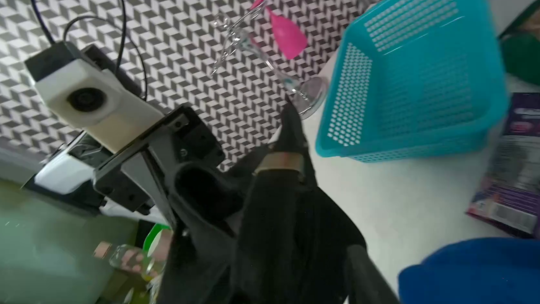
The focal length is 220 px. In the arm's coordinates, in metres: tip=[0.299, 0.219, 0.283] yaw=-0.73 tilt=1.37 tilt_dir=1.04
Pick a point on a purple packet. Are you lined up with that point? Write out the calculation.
Purple packet: at (529, 163)
Spot straight below the gripper: below the picture
Error right in the picture ≈ 0.140 m
Error up in the picture ≈ 0.121 m
Picture right, in the arm's axes = (cos(yaw), sin(yaw)) = (cos(-0.73), sin(-0.73)) = (0.745, -0.667)
Picture up, in the arm's axes = (-sin(yaw), cos(yaw)) = (0.667, 0.745)
Move = error right · picture right + error up · picture up = 0.140 · (0.745, -0.667) + 0.121 · (0.667, 0.745) = (0.185, -0.003) m
Target = tip + move = (0.299, 0.219) + (0.185, -0.003) = (0.484, 0.216) m
Distance to move = √(0.185² + (-0.003)²) = 0.185 m
Lined up (within 0.02 m)? 0.185 ≥ 0.02, so no
